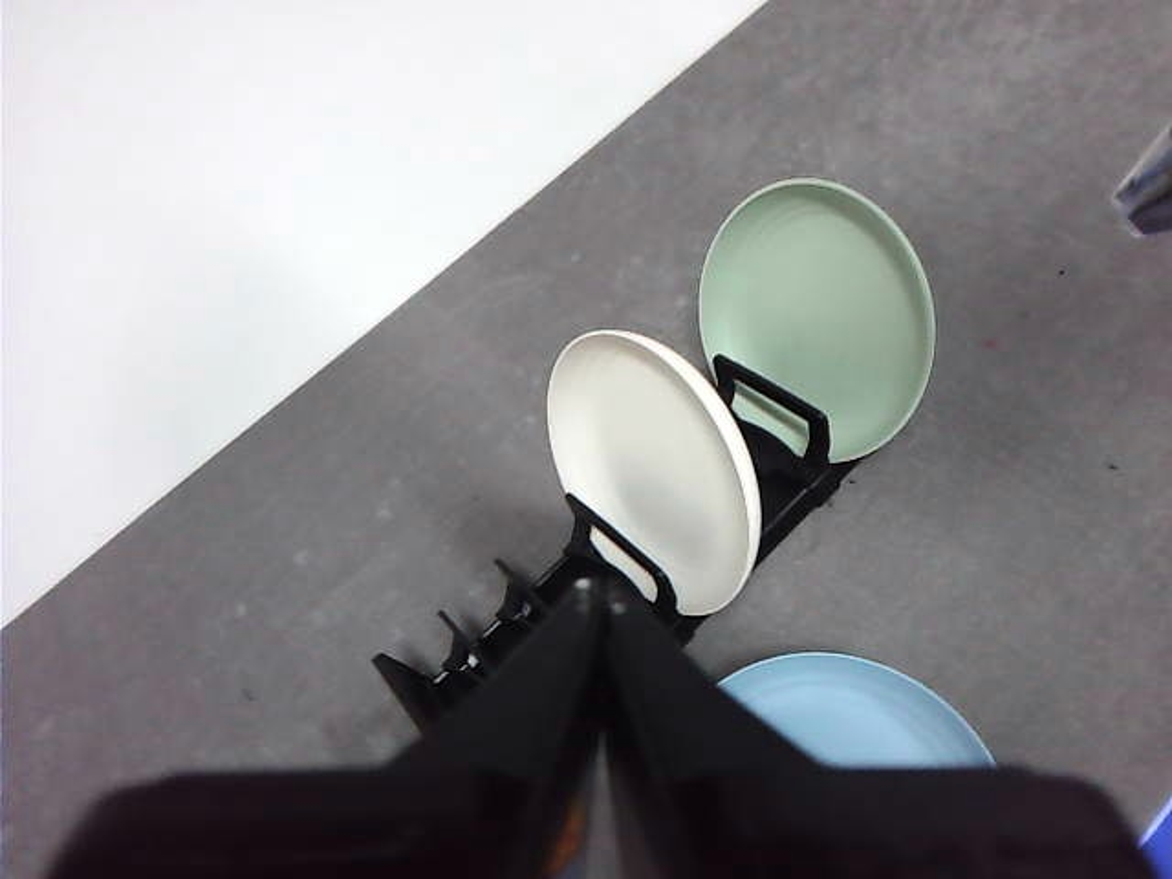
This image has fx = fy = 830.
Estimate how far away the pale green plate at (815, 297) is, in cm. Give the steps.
Real size ≈ 14.4 cm
Edges: (770, 377), (894, 223)
Apparent size = √((894 - 770)² + (377 - 223)²) = 198 px
Depth = focal length · real size / apparent size = 830 · 14.4 / 198 = 60.4 cm
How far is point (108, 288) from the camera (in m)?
0.719
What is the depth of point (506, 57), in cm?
85.7
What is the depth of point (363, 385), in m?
0.850
